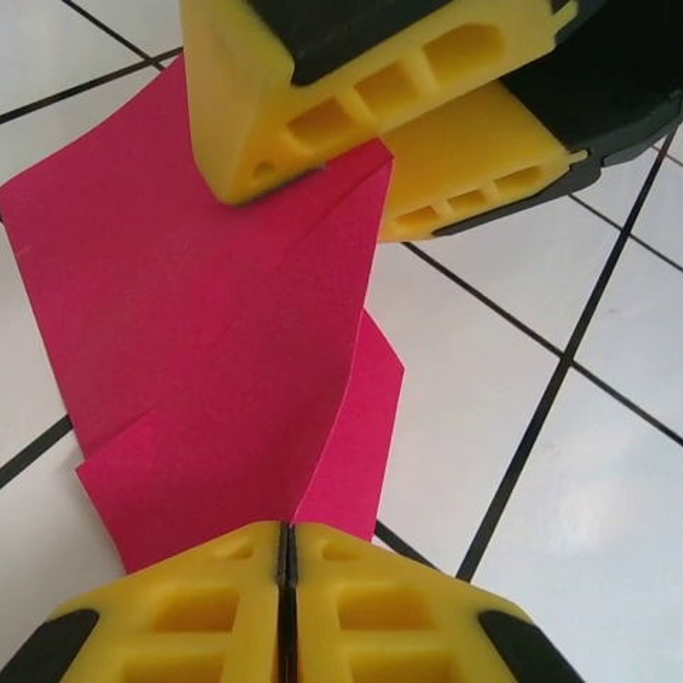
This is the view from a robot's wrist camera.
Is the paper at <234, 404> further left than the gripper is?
Yes.
